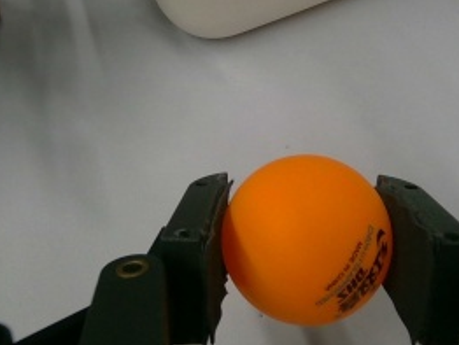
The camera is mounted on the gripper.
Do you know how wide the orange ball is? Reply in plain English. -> Best guess: 0.032m.
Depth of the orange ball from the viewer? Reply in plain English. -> Depth: 0.063m.
